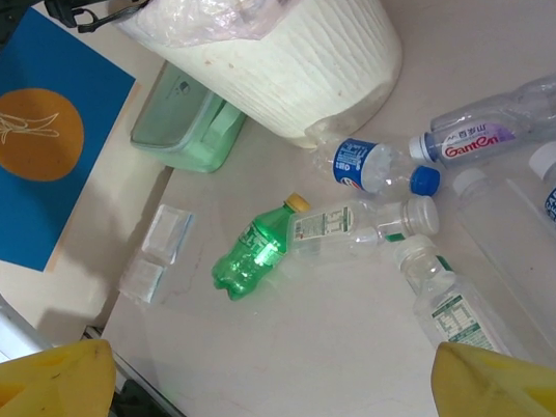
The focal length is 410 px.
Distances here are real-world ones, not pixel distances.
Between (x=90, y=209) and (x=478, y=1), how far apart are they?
72.0 centimetres

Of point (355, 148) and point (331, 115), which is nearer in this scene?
point (355, 148)

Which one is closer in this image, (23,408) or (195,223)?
(23,408)

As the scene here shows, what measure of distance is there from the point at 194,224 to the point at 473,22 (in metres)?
0.506

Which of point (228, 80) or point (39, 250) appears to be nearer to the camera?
point (228, 80)

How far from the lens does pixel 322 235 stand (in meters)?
0.445

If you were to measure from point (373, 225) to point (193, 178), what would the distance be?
0.439m

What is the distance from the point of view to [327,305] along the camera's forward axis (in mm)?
474

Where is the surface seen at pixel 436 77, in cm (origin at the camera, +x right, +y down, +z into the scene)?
(19.4, -16.1, 50.6)

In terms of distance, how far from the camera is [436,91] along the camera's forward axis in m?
0.497

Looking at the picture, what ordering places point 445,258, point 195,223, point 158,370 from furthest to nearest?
point 195,223 > point 158,370 > point 445,258

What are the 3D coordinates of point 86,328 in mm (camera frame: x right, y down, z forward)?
(-387, 243, 807)

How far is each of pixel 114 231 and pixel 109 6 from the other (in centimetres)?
47.1

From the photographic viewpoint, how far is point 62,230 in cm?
75.2

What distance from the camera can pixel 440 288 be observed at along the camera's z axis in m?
0.350

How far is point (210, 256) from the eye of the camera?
25.47 inches

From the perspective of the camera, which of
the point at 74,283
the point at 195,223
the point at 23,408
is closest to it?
the point at 23,408

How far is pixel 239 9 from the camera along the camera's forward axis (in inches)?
14.35

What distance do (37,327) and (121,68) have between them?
51.9cm

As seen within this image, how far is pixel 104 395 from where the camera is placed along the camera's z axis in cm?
8.9

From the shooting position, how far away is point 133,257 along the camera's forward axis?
78.1 centimetres

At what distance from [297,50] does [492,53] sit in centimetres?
22.8

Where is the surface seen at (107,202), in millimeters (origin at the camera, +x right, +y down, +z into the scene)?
(-342, -11, 806)
